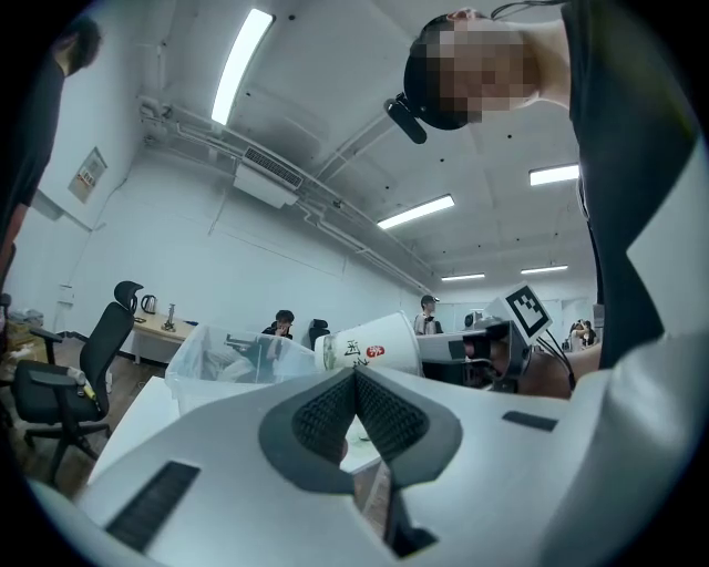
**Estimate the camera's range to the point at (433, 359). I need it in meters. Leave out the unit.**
0.167

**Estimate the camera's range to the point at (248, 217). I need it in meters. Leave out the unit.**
2.510

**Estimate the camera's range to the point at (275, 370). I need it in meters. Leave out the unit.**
0.813

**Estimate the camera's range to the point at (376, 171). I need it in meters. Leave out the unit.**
2.570

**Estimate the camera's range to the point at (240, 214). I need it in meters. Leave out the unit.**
2.420

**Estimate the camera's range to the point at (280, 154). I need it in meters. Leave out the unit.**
2.208

